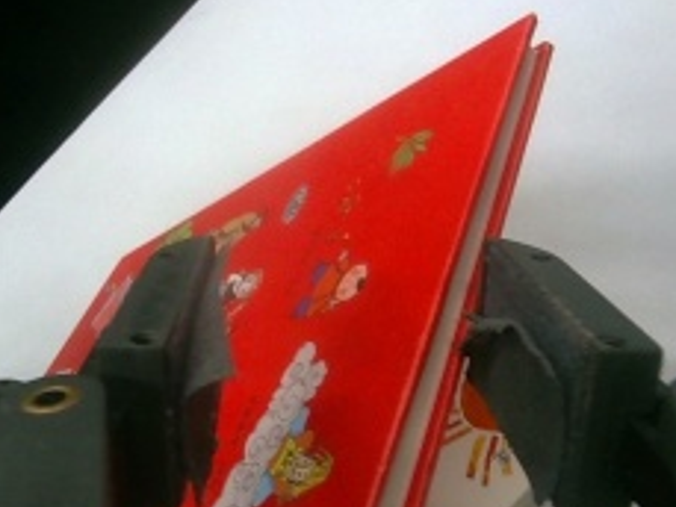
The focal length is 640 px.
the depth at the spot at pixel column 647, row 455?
7.0 centimeters.

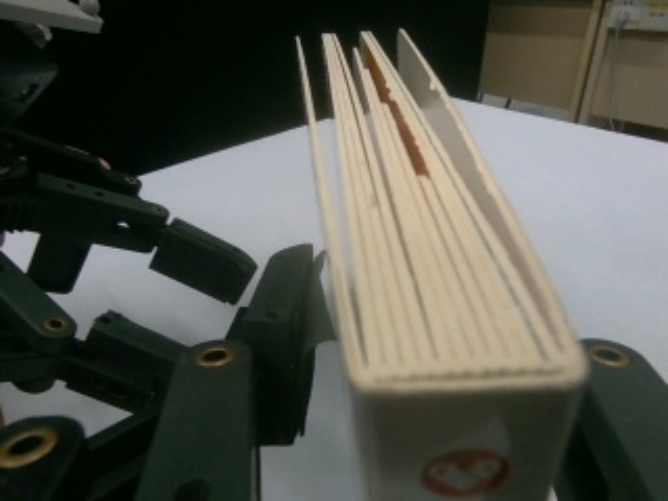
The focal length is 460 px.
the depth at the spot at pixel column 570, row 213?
30.2 centimeters.

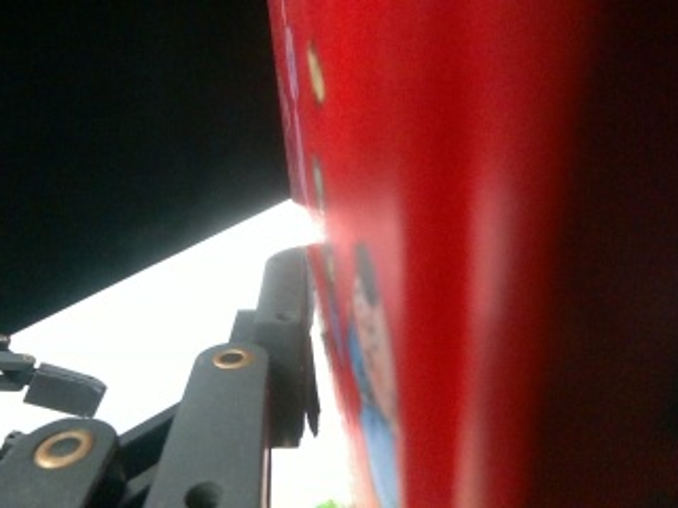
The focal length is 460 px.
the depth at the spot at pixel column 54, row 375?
25.0 centimeters.

